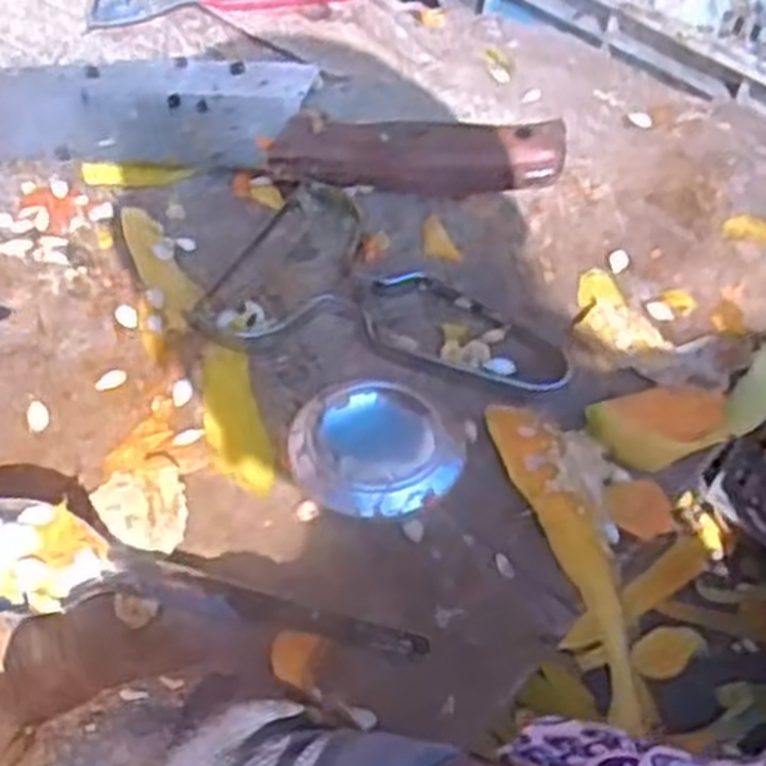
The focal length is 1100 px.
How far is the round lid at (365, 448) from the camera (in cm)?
40.0
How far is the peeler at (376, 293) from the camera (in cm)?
45.1
